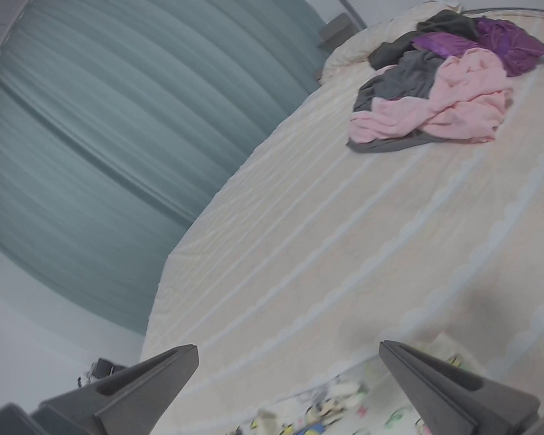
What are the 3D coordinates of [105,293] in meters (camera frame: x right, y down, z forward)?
(-1.603, 0.653, 1.496)

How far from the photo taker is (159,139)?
3.932ft

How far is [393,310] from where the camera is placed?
0.511ft

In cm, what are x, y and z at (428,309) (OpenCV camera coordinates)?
(13.7, 7.6, 13.3)

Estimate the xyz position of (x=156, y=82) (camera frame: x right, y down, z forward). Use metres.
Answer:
(-0.713, -0.859, 1.050)

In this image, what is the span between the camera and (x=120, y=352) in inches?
58.23

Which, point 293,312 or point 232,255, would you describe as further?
point 232,255

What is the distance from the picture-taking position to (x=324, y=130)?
550mm

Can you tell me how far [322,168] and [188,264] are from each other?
0.647m

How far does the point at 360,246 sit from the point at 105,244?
1.829 m

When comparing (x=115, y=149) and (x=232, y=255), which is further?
(x=115, y=149)

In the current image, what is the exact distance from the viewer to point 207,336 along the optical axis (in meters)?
0.361

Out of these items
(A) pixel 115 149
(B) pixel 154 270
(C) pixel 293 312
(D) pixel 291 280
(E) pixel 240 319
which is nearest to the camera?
(C) pixel 293 312

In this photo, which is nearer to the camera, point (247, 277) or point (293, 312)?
point (293, 312)

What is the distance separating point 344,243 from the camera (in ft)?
0.830

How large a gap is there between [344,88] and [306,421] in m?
0.885

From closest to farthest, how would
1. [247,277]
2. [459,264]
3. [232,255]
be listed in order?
1. [459,264]
2. [247,277]
3. [232,255]

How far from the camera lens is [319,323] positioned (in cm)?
20.7

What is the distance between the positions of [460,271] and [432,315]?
4.8 cm

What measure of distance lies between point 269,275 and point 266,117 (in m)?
1.230

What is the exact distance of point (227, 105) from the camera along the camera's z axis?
1.217 meters

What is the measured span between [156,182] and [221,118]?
61.0 centimetres

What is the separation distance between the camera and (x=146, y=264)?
1.495 meters
